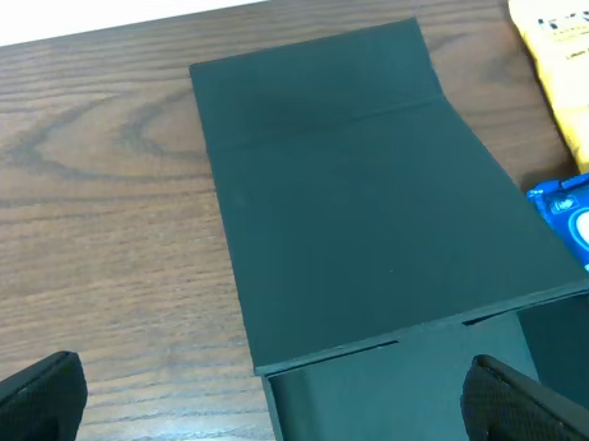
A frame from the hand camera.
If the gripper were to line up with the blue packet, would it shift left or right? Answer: Confirmed: right.
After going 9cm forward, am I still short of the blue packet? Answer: Yes.
